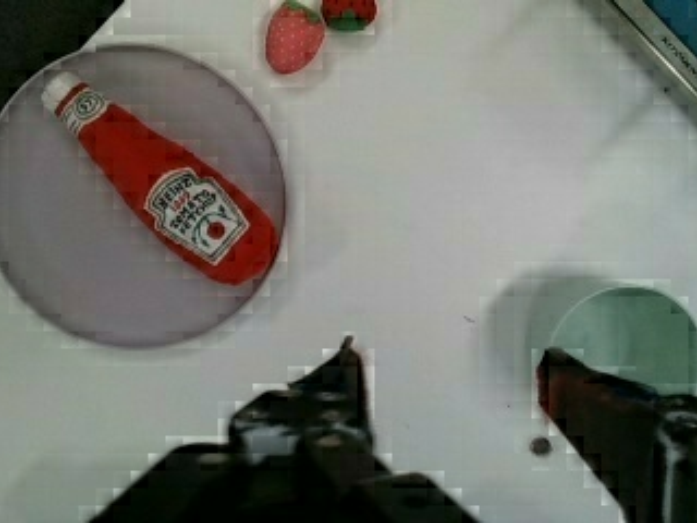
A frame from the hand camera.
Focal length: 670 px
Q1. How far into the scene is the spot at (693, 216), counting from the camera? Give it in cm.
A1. 60.0 cm

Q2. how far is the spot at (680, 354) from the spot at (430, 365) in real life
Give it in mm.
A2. 202 mm

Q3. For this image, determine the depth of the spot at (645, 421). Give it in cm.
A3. 13.4 cm

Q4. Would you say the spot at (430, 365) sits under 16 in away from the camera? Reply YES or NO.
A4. NO

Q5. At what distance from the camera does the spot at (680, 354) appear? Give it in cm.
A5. 56.2 cm

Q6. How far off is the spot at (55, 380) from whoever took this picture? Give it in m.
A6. 0.566 m

